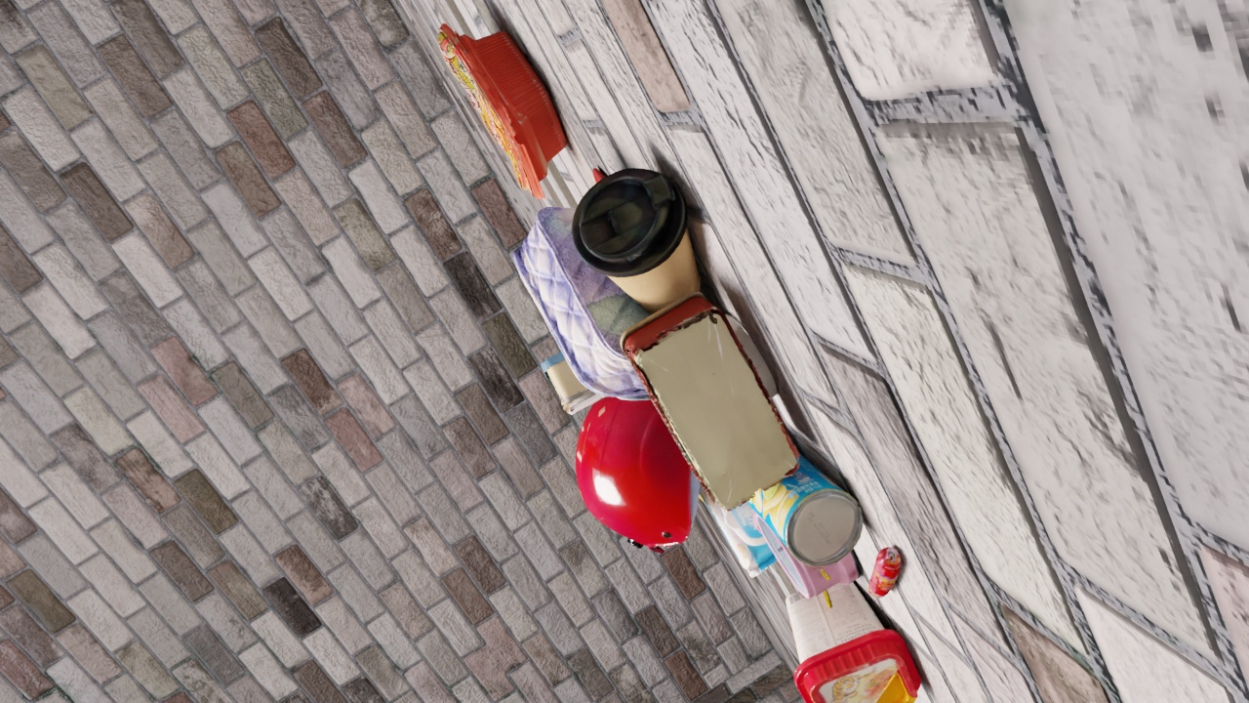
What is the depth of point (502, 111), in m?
1.008
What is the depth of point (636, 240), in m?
0.690
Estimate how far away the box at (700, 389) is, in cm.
74.0
